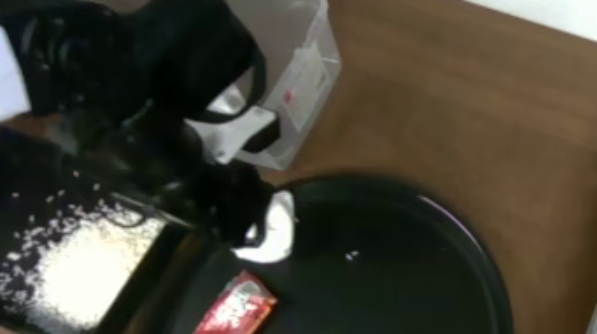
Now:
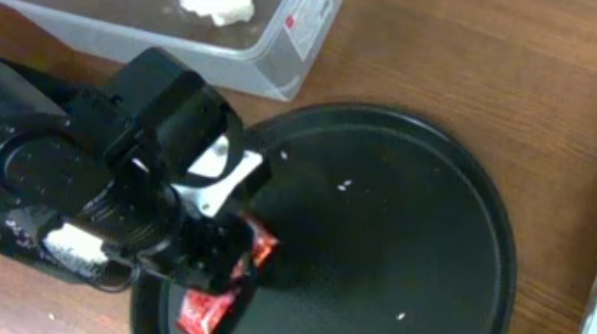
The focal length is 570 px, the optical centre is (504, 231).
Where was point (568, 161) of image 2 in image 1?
[554, 230]
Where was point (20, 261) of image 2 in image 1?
[7, 327]
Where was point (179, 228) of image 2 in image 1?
moved
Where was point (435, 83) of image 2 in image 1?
[426, 154]
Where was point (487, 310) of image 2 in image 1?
out of view
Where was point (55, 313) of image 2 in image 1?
out of view
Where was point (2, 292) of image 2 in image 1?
out of view
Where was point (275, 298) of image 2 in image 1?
out of view
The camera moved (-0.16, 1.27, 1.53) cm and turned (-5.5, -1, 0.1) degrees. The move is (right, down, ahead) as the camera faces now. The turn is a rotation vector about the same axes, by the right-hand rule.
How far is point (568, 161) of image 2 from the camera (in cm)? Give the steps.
In image 1: (554, 230)
Lens distortion: small
Corrected for the turn = (554, 230) rotated by (5.5, 1, -0.1) degrees = (564, 175)
Disparity in y = 175 - 161 = 14 px
Pixels from centre = 175 - 231 = -56 px
Depth = (focal length * move down - pixels from centre * move ahead) / disparity = (570 * 1.27 - (-56) * 1.53) / 14 = (723.9 - (-85.68)) / 14 = 809.58 / 14 = 57.8 cm
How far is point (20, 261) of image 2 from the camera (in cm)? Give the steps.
In image 1: (7, 327)
Lens distortion: too large to triangulate
Depth: about 55.8 cm
